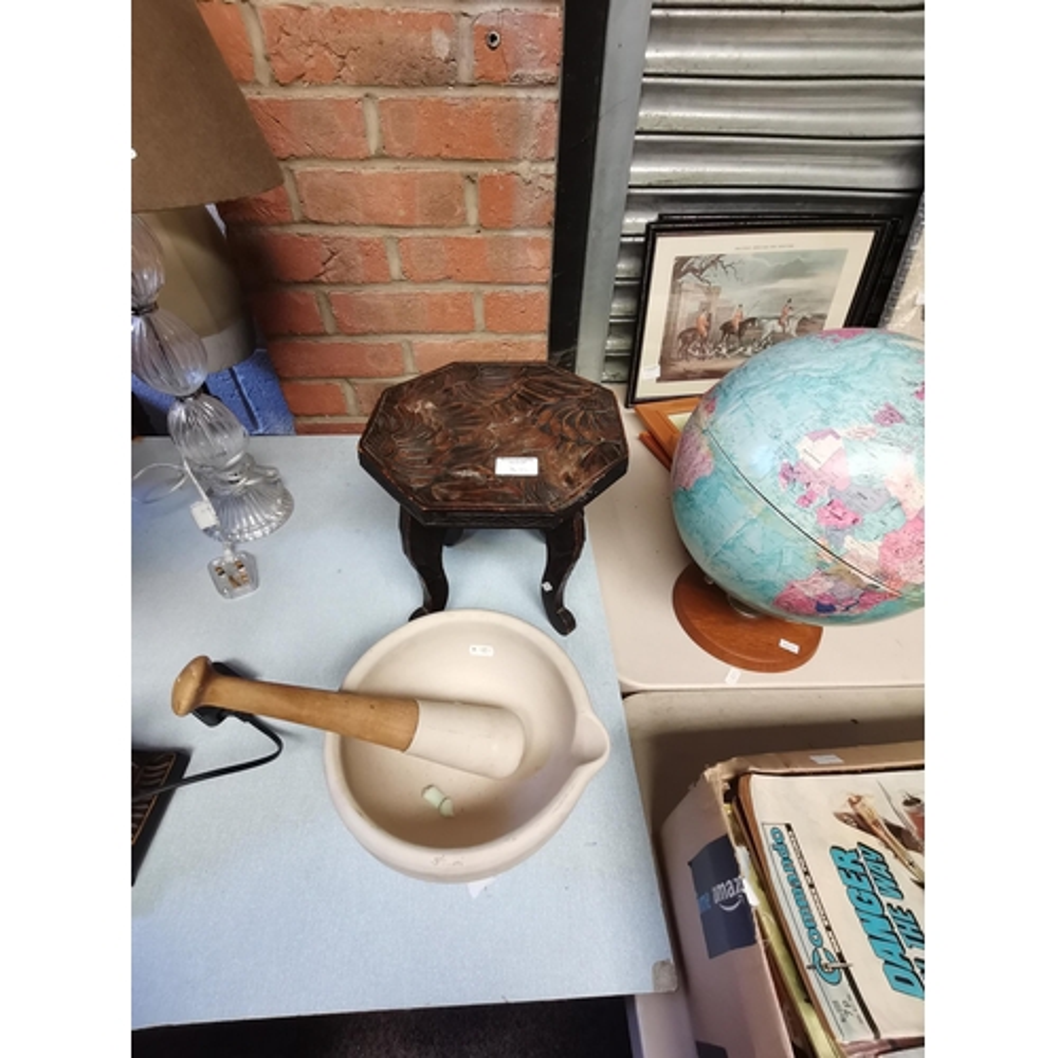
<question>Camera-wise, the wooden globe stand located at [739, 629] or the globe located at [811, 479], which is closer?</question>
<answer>the globe</answer>
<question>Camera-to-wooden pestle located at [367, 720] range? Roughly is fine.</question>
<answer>59 cm</answer>
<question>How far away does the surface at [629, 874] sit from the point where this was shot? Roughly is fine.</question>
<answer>62 cm</answer>
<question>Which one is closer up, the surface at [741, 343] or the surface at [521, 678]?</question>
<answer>the surface at [521, 678]</answer>
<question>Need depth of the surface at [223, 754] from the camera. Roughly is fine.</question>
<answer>69 cm</answer>
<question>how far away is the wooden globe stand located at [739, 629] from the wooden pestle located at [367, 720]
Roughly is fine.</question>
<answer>44 cm</answer>
